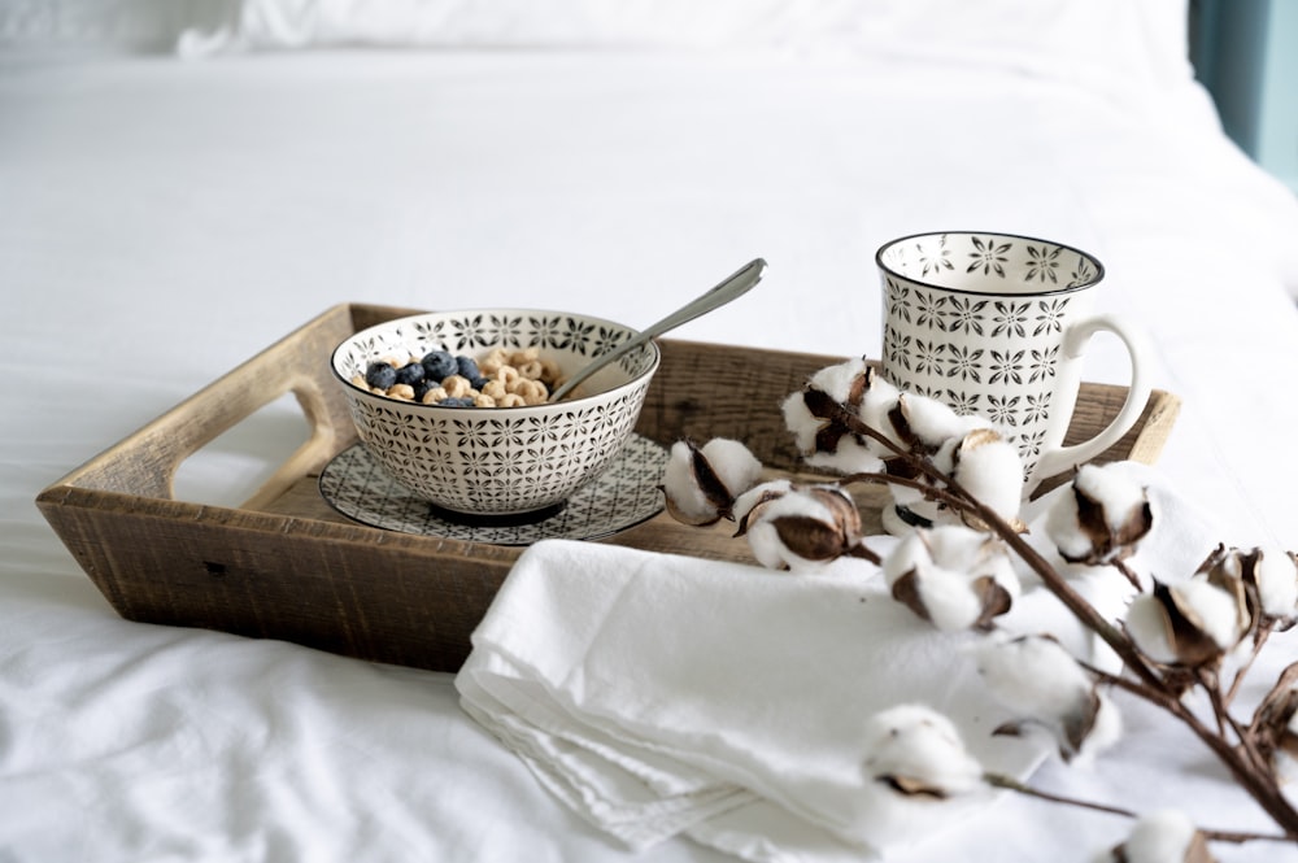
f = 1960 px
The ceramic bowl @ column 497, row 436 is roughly 5 inches across.
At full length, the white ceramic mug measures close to 5 inches.
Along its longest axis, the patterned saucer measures 6 inches.
